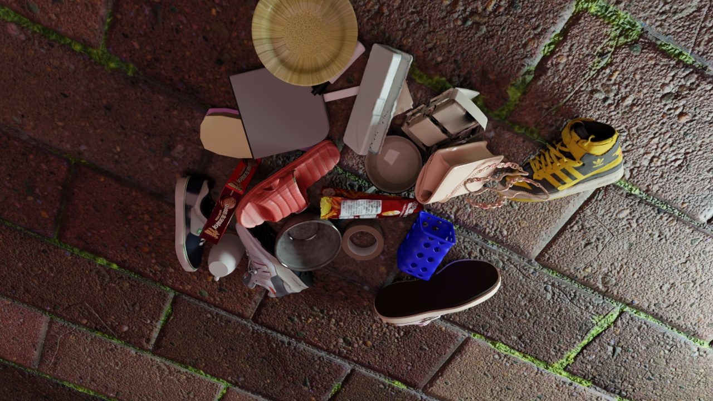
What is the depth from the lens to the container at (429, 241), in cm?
110.2
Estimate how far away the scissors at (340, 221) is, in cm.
110.2
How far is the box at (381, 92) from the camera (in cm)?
93.9
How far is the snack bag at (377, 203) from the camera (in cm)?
103.9
